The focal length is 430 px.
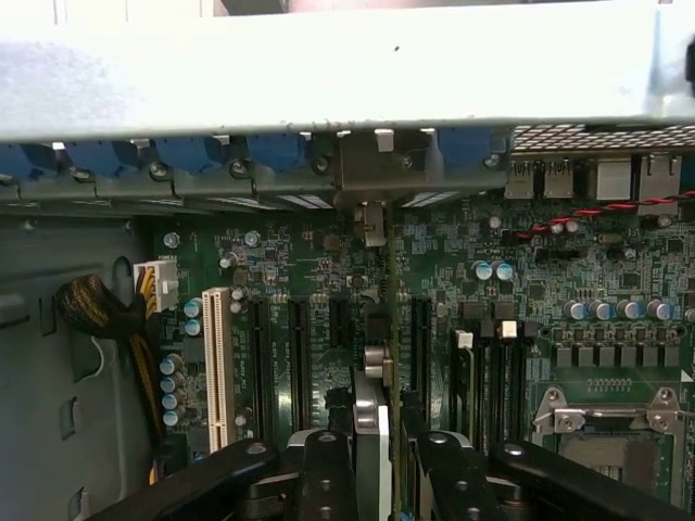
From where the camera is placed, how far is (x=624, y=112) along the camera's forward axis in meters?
0.061

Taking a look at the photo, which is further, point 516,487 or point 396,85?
point 516,487

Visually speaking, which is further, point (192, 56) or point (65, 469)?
point (65, 469)

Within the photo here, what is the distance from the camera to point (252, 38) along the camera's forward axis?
0.204ft

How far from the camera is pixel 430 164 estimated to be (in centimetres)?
10.3

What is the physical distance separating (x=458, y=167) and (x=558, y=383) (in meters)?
0.161

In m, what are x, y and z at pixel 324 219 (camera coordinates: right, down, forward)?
(-0.011, -0.023, 0.213)

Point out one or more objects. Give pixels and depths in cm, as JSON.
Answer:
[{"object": "green motherboard", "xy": [609, 271], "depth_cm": 21.0}, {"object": "shiny square cpu socket", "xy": [609, 433], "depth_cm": 21.5}]

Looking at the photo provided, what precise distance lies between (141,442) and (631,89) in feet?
0.795

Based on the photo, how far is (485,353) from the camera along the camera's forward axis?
0.213 m

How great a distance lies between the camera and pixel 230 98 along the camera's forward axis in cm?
6.3

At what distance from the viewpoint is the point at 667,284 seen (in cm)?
20.9

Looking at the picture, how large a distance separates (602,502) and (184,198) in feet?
0.372

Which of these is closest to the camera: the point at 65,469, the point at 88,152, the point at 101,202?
the point at 88,152

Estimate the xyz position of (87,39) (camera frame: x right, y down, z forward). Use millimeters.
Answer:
(-38, -34, 63)

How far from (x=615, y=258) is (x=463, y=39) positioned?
19.0 centimetres

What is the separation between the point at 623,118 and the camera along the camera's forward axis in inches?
2.44

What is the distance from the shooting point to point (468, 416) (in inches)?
8.36
